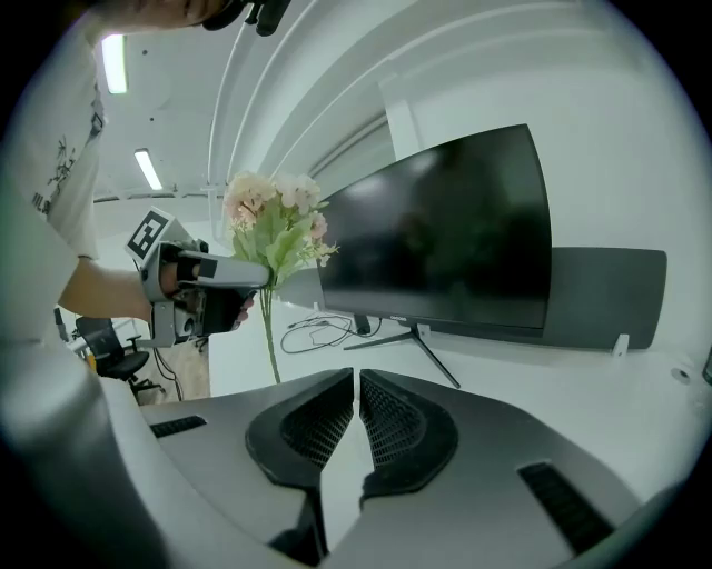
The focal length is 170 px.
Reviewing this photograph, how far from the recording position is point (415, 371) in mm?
337

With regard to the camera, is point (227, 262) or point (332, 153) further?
point (332, 153)

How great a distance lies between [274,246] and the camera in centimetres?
16.9

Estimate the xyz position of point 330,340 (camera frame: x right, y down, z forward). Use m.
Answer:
(-0.091, 0.194, 0.557)

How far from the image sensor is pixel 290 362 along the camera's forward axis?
45.4cm

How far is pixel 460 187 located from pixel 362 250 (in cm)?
25.3

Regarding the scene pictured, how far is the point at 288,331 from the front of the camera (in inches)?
26.96

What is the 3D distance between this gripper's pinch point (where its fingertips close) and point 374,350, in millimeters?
376

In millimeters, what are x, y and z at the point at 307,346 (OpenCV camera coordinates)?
(-170, 211, 542)

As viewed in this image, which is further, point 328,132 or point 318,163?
point 318,163

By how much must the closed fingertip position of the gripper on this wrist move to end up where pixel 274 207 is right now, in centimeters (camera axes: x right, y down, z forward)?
(-8.8, -14.1, 6.4)

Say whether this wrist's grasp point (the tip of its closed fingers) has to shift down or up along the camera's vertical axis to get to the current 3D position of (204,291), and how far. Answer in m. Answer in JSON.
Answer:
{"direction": "up", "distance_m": 0.044}

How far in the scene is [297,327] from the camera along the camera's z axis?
2.350ft

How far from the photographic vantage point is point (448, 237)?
0.884 ft

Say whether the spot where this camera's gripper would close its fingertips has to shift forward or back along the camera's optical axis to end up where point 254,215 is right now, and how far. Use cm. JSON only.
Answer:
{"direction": "forward", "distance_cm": 6.0}

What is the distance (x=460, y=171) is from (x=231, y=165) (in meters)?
1.762

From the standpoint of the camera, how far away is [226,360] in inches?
19.21

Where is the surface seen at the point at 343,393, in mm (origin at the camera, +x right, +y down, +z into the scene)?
(-8, 65, 90)

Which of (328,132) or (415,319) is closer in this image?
(415,319)

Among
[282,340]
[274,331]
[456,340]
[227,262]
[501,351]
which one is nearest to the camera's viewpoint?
[227,262]

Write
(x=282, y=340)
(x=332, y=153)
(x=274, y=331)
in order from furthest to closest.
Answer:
1. (x=332, y=153)
2. (x=274, y=331)
3. (x=282, y=340)

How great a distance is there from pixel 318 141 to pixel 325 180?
270mm

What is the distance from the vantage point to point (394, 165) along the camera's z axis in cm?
29.4

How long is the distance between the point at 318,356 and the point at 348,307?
0.173 m

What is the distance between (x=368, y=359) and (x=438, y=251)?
12.29 inches

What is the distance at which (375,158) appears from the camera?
0.756 metres

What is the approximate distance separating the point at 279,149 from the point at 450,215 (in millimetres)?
1439
